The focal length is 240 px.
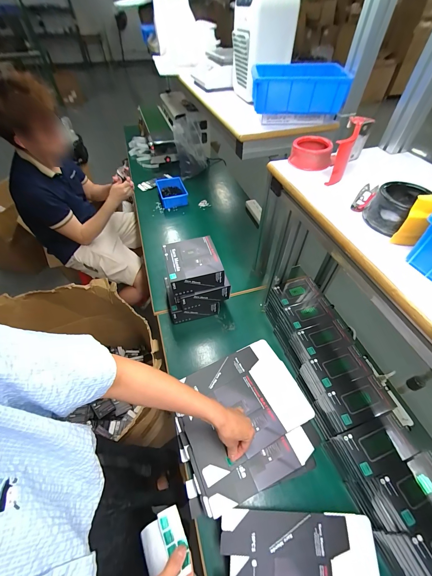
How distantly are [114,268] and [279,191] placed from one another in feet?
3.093

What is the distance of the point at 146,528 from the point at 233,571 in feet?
0.556

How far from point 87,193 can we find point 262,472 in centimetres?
137.1

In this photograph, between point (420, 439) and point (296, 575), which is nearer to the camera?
point (296, 575)

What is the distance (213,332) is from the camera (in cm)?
77.3

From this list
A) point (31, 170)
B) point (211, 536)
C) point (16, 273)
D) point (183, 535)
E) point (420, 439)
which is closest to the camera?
point (183, 535)

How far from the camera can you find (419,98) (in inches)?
16.86

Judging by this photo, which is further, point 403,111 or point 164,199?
point 164,199

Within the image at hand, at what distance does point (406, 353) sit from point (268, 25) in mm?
1208

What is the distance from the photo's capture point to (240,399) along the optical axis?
59.5 cm

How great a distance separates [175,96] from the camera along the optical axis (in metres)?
1.384

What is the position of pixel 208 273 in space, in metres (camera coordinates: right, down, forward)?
(-0.019, -0.039, 0.660)

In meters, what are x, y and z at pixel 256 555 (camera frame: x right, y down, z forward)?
(0.073, 0.486, 0.437)

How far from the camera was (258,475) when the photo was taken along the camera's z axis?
0.499 meters

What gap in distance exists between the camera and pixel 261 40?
1.863ft

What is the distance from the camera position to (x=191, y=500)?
0.521m

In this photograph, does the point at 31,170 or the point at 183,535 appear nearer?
the point at 183,535

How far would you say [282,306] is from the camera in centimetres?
69.3

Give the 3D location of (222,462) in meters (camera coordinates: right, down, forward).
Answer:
(0.014, 0.370, 0.512)

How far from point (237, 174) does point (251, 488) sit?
131.5 cm

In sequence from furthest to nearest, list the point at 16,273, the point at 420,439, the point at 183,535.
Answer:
the point at 16,273 → the point at 420,439 → the point at 183,535

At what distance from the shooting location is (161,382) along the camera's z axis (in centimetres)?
41.9

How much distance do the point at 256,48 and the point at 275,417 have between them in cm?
89.3
